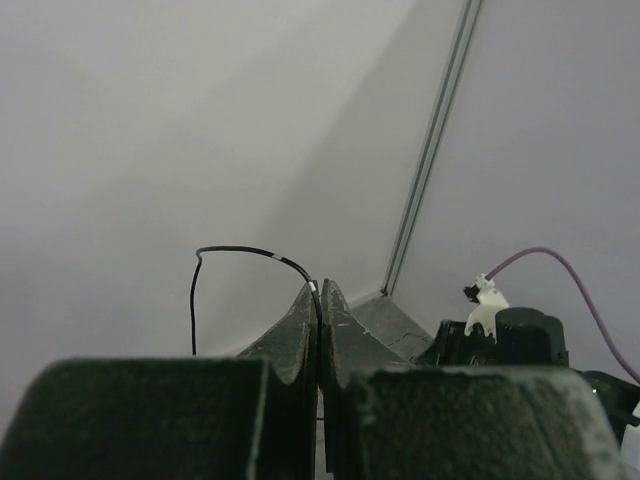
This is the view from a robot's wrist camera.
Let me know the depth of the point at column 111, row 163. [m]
The camera is 0.524 m from the point at column 111, row 163.
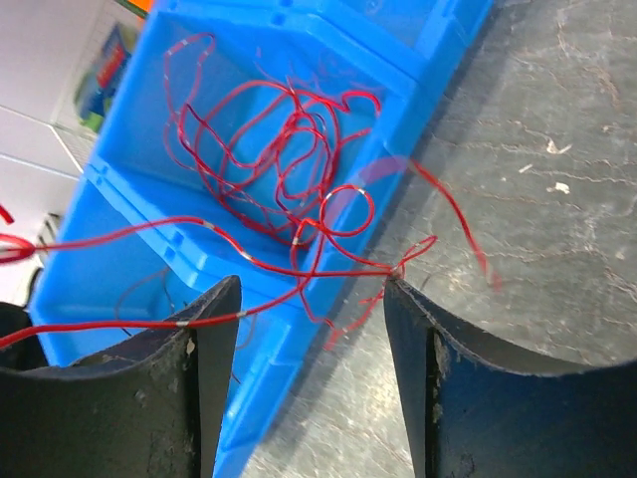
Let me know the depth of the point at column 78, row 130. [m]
The camera is 0.530 m from the point at column 78, row 130.
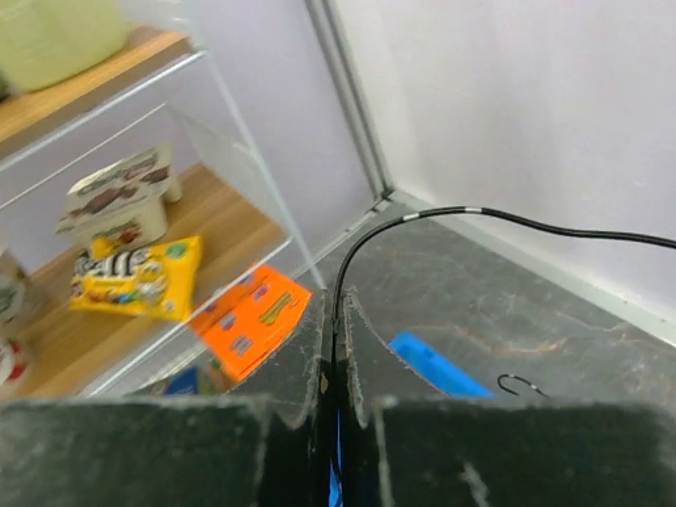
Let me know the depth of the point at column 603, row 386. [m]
The camera is 0.496 m from the point at column 603, row 386.
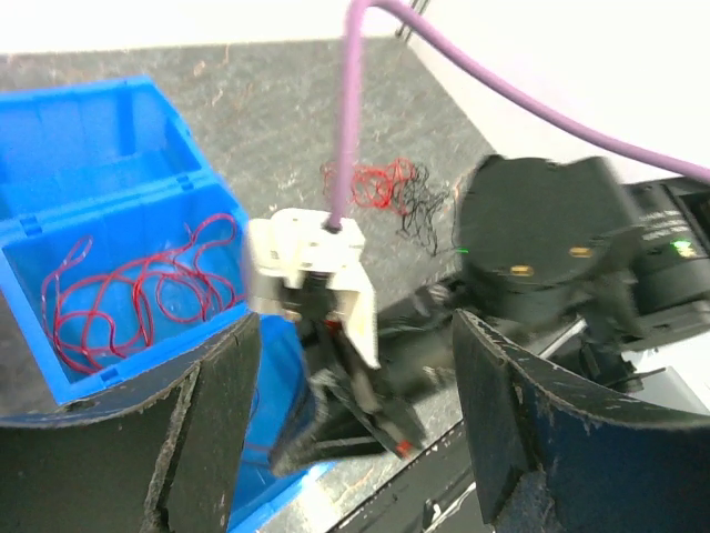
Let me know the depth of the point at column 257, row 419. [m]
The camera is 0.457 m from the point at column 257, row 419.
